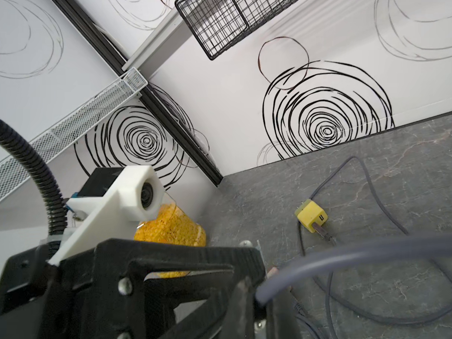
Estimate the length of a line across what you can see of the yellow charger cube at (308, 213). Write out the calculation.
True span ~ 4.8 cm
Opposite edges: (300, 206), (321, 225)
Span in pixels = sqrt((321 - 300)**2 + (225 - 206)**2) = 28 px
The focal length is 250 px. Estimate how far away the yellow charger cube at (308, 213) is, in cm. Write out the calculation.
Depth = focal length * true span / span in pixels = 250 * 4.8 / 28 = 42.9 cm
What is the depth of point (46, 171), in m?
0.159
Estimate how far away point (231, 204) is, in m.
0.680
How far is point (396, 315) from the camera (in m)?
0.279
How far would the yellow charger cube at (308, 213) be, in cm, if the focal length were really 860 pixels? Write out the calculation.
Depth = focal length * true span / span in pixels = 860 * 4.8 / 28 = 147.4 cm
